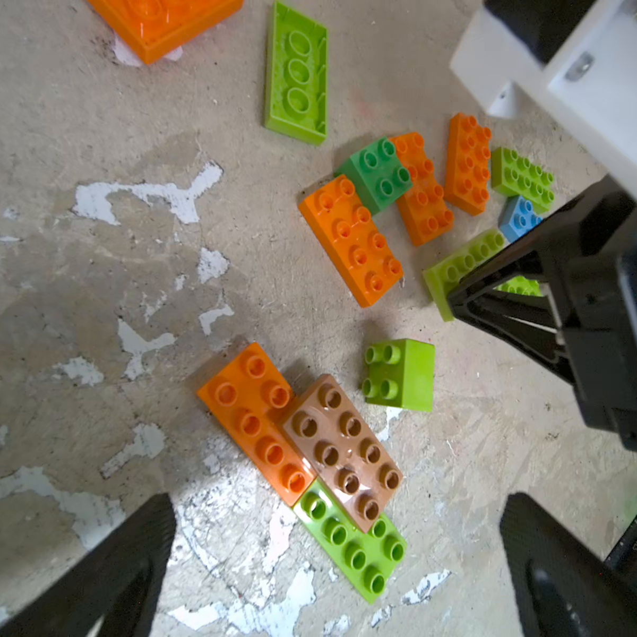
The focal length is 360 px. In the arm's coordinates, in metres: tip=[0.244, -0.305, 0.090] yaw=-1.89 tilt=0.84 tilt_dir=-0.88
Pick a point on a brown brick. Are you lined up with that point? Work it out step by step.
Brown brick: pixel (343, 453)
Spot straight below the gripper: (262, 469)
Error right in the picture: about 0.034 m
Error up in the picture: about 0.005 m
Picture right, in the arm's axes = (cos(yaw), sin(yaw)) = (cos(-1.89), sin(-1.89)) = (-0.314, -0.949)
Picture up, in the arm's axes = (-sin(yaw), cos(yaw)) = (0.949, -0.314)
Move = error right * picture right + error up * picture up = 0.034 * (-0.314, -0.949) + 0.005 * (0.949, -0.314) = (-0.006, -0.034) m
New position = tip + move = (0.244, -0.305) + (-0.006, -0.034) = (0.238, -0.339) m
Distance to move = sqrt((-0.006)^2 + (-0.034)^2) = 0.035 m
Lined up (within 0.02 m)? 0.035 >= 0.02, so no
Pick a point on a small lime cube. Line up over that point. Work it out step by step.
Small lime cube: pixel (401, 376)
Spot straight below the gripper: (262, 469)
Error right in the picture: about 0.060 m
Error up in the picture: about 0.038 m
Picture right, in the arm's axes = (cos(yaw), sin(yaw)) = (cos(-1.89), sin(-1.89)) = (-0.314, -0.949)
Picture up, in the arm's axes = (-sin(yaw), cos(yaw)) = (0.949, -0.314)
Move = error right * picture right + error up * picture up = 0.060 * (-0.314, -0.949) + 0.038 * (0.949, -0.314) = (0.017, -0.069) m
New position = tip + move = (0.244, -0.305) + (0.017, -0.069) = (0.261, -0.374) m
Distance to move = sqrt(0.017^2 + (-0.069)^2) = 0.071 m
Lined up to begin with (within 0.02 m)? 0.071 >= 0.02, so no
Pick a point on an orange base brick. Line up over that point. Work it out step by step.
Orange base brick: pixel (248, 410)
Spot straight below the gripper: (262, 469)
Error right in the picture: about -0.008 m
Error up in the picture: about 0.024 m
Picture right, in the arm's axes = (cos(yaw), sin(yaw)) = (cos(-1.89), sin(-1.89)) = (-0.314, -0.949)
Picture up, in the arm's axes = (-sin(yaw), cos(yaw)) = (0.949, -0.314)
Move = error right * picture right + error up * picture up = -0.008 * (-0.314, -0.949) + 0.024 * (0.949, -0.314) = (0.025, 0.000) m
New position = tip + move = (0.244, -0.305) + (0.025, 0.000) = (0.269, -0.305) m
Distance to move = sqrt(0.025^2 + 0.000^2) = 0.025 m
Lined up to begin with (within 0.02 m)? 0.025 >= 0.02, so no
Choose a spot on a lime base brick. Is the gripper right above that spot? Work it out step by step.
Lime base brick: pixel (359, 551)
Spot straight below the gripper: (262, 469)
Error right in the picture: about 0.047 m
Error up in the picture: about -0.038 m
Picture right, in the arm's axes = (cos(yaw), sin(yaw)) = (cos(-1.89), sin(-1.89)) = (-0.314, -0.949)
Picture up, in the arm's axes = (-sin(yaw), cos(yaw)) = (0.949, -0.314)
Move = error right * picture right + error up * picture up = 0.047 * (-0.314, -0.949) + (-0.038) * (0.949, -0.314) = (-0.051, -0.033) m
New position = tip + move = (0.244, -0.305) + (-0.051, -0.033) = (0.193, -0.338) m
Distance to move = sqrt((-0.051)^2 + (-0.033)^2) = 0.061 m
Lined up (within 0.02 m)? 0.061 >= 0.02, so no
